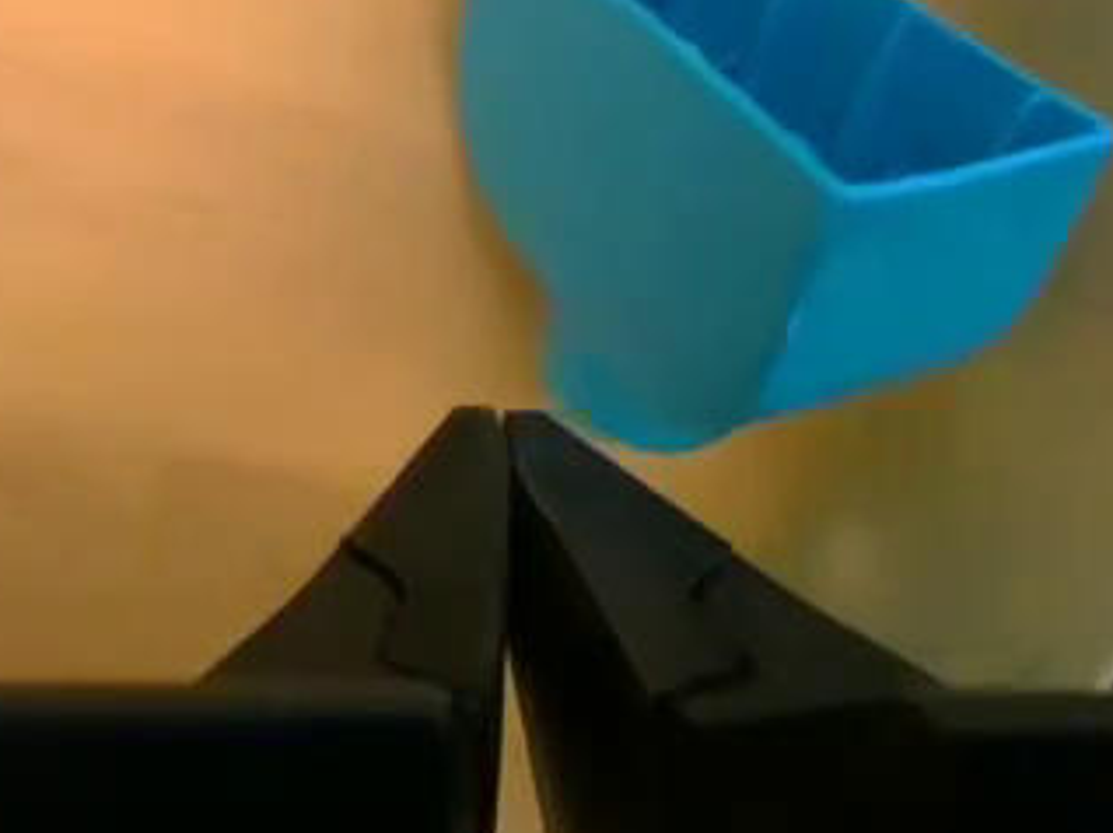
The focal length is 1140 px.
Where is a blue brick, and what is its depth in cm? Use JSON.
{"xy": [764, 152], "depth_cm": 9.8}
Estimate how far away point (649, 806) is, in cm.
6.3
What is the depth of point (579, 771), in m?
0.08
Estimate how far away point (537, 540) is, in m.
0.08
